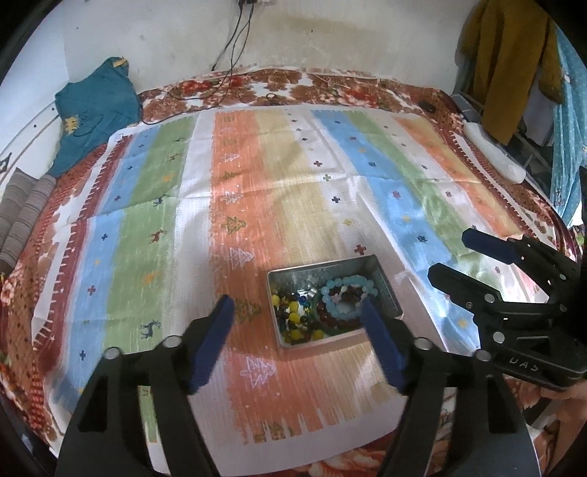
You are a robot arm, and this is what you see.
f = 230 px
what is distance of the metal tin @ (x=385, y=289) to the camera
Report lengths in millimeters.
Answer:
253
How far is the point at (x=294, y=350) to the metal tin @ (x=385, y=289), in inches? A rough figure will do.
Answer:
5
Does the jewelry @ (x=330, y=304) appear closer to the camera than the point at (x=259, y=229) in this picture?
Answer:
Yes.
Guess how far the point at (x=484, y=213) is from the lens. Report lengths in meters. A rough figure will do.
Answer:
0.46
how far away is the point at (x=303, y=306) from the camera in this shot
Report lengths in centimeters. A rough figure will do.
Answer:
29
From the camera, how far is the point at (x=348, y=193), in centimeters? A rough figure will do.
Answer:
43
